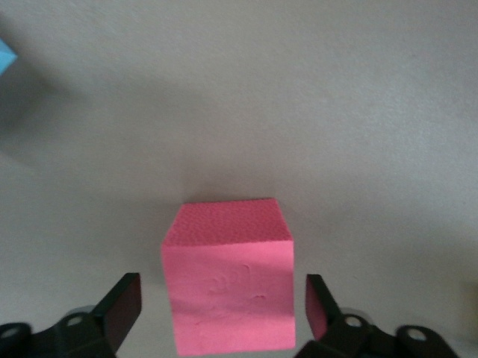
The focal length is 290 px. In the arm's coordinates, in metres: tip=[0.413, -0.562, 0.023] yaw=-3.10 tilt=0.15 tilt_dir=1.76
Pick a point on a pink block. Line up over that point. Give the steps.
Pink block: at (228, 250)
Spot straight below the gripper: (223, 291)
Gap right in the image ≈ 0.005 m
Gap up in the image ≈ 0.040 m
Image right, in the arm's axes = (cos(yaw), sin(yaw)) = (cos(-3.10), sin(-3.10)) = (-0.999, -0.042)
Image up, in the arm's axes = (-sin(yaw), cos(yaw)) = (0.042, -0.999)
Move = gap right × image right + gap up × image up = 0.005 × (-0.999, -0.042) + 0.040 × (0.042, -0.999) = (-0.003, -0.040) m
Goal = tip + move = (0.413, -0.562) + (-0.003, -0.040) = (0.410, -0.602) m
Length of the move = √((-0.003)² + (-0.040)²) = 0.040 m
Lined up already (within 0.02 m)? 0.040 ≥ 0.02, so no
